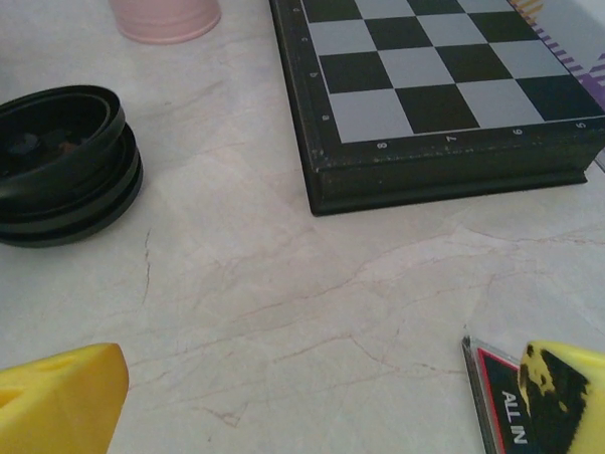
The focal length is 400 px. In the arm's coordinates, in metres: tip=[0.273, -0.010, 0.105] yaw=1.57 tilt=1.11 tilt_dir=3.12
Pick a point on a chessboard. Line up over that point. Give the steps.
Chessboard: at (429, 96)
Where the gripper would land: (313, 429)
Error right in the image: about 0.068 m
Error up in the image: about 0.171 m
Image right, in the arm's axes = (cos(yaw), sin(yaw)) = (cos(1.57), sin(1.57)) = (0.001, 1.000)
Image up, in the arm's axes = (-sin(yaw), cos(yaw)) = (-1.000, 0.001)
Move = error right * image right + error up * image up = 0.068 * (0.001, 1.000) + 0.171 * (-1.000, 0.001) = (-0.171, 0.068) m
Goal = tip + move = (0.273, -0.010) + (-0.171, 0.068) = (0.102, 0.058) m
Distance to move = sqrt((-0.171)^2 + 0.068^2) = 0.184 m
Lined up before the move (within 0.02 m)? 0.184 >= 0.02, so no
